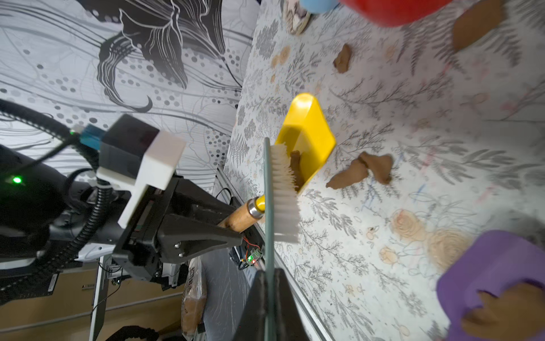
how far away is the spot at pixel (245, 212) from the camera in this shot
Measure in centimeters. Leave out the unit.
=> 18.9
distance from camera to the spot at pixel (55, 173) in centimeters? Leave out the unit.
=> 16.4
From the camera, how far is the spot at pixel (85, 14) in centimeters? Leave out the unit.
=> 45.6
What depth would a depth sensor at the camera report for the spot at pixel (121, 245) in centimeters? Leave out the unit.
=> 16.0
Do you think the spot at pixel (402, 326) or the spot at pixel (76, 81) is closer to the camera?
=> spot at pixel (402, 326)
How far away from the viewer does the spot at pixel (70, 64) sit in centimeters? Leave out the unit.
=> 47.4
